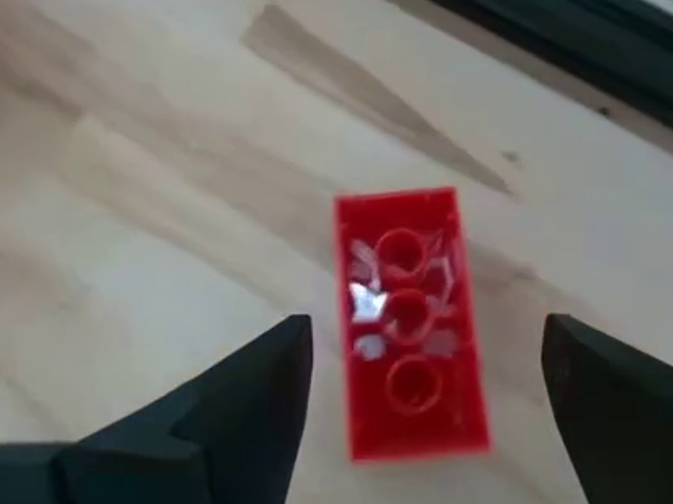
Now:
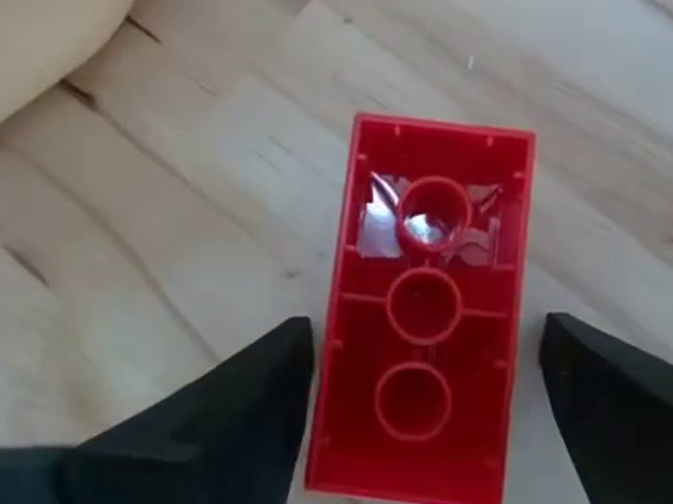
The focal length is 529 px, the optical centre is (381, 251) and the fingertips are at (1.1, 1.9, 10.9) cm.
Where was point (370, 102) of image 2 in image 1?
[131, 182]
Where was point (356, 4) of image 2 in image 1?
[117, 115]
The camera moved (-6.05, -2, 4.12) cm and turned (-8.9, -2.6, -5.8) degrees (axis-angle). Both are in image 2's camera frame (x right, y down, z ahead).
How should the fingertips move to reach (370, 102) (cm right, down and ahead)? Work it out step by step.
Match in image 1: (131, 182)
Lens distortion: small
Corrected for the turn = (131, 182) rotated by (8.9, 2.6, 5.8) degrees = (164, 74)
Disparity in x = 164 - 370 = -206 px
Pixels from centre = 164 - 381 = -217 px
Depth = (focal length * move right - pixels from centre * move ahead) / disparity = (529 * (-6.05) - (-217) * 4.12) / (-206) = (-3200.45 - (-894.04)) / (-206) = -2306.41 / (-206) = 11.2 cm
Right of the camera = (x - centre x) * depth / focal length = (370 - 381) * 11.2 / 529 = -0.2 cm
Down from the camera = (y - centre y) * depth / focal length = (102 - 251) * 11.2 / 529 = -3.2 cm
Offset = (right, down, depth) - fingertips = (-0.2, -3.2, 11.2) - (1.1, 1.9, 10.9) = (-1.3, -5.1, 0.3) cm
Between the fingers? no
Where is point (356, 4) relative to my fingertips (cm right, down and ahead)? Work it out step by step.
Match in image 1: (117, 115)
Lens distortion: small
Corrected for the turn = (117, 115) rotated by (8.9, 2.6, 5.8) degrees = (152, 1)
Disparity in x = 152 - 356 = -204 px
Pixels from centre = 152 - 381 = -229 px
Depth = (focal length * move right - pixels from centre * move ahead) / disparity = (529 * (-6.05) - (-229) * 4.12) / (-204) = (-3200.45 - (-943.48)) / (-204) = -2256.97 / (-204) = 11.1 cm
Right of the camera = (x - centre x) * depth / focal length = (356 - 381) * 11.1 / 529 = -0.5 cm
Down from the camera = (y - centre y) * depth / focal length = (4 - 251) * 11.1 / 529 = -5.2 cm
Offset = (right, down, depth) - fingertips = (-0.5, -5.2, 11.1) - (1.1, 1.9, 10.9) = (-1.6, -7.1, 0.2) cm
Between the fingers? no
